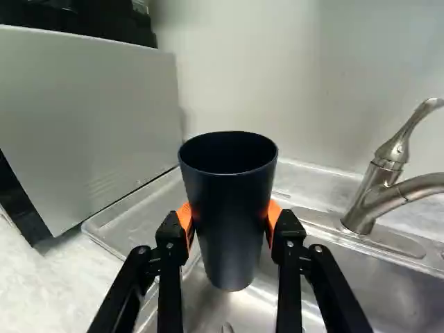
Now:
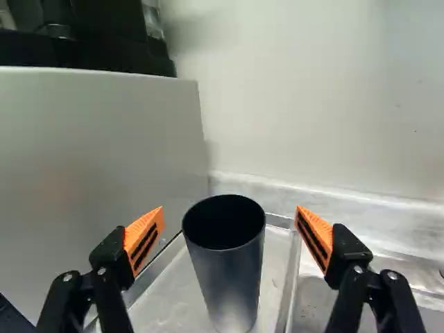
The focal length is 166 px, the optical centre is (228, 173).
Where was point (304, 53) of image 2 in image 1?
[262, 41]
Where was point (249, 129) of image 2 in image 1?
[218, 102]
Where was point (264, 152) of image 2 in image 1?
[230, 123]
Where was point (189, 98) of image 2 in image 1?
[166, 67]
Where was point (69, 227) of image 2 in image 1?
[65, 148]
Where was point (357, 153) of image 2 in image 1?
[297, 129]
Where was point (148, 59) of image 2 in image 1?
[132, 30]
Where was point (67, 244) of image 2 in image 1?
[64, 160]
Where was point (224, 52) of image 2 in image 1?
[200, 31]
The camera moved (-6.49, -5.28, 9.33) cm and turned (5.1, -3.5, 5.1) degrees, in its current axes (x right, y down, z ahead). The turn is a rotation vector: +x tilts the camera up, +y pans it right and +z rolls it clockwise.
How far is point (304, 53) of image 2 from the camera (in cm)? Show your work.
Same point in image 1: (262, 41)
Lens distortion: small
Corrected for the turn = (262, 41) rotated by (-5.1, 3.5, -5.1) degrees = (259, 59)
Shift in x = 259 − 304 = -45 px
Pixels from centre = 259 − 228 = 31 px
Depth = (focal length × move right − pixels from centre × move ahead) / shift = (166 × (-6.49) − 31 × 9.33) / (-45) = (-1077.34 − 289.23) / (-45) = -1366.57 / (-45) = 30.4 cm
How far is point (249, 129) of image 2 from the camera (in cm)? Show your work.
Same point in image 1: (218, 102)
Lens distortion: small
Corrected for the turn = (218, 102) rotated by (-5.1, 3.5, -5.1) degrees = (223, 120)
Shift in x = 223 − 249 = -26 px
Pixels from centre = 223 − 228 = -5 px
Depth = (focal length × move right − pixels from centre × move ahead) / shift = (166 × (-6.49) − (-5) × 9.33) / (-26) = (-1077.34 − (-46.65)) / (-26) = -1030.69 / (-26) = 39.6 cm
